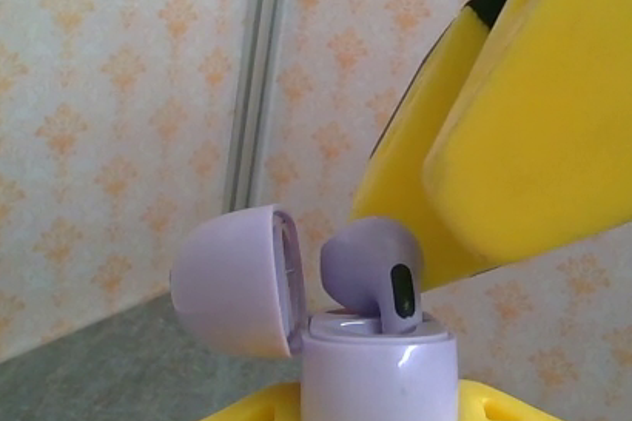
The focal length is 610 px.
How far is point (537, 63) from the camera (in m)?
0.06
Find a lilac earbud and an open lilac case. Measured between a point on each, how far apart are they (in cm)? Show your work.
Lilac earbud: pixel (375, 264), depth: about 7.9 cm
Open lilac case: pixel (381, 418), depth: about 6.7 cm
Difference across the image: about 1.6 cm
Depth difference = 7.9 - 6.7 = 1.2 cm
Total distance = sqrt(difference across the image^2 + depth difference^2) = sqrt(1.6^2 + 1.2^2) = 2.0 cm
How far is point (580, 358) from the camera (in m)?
0.71
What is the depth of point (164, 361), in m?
0.65
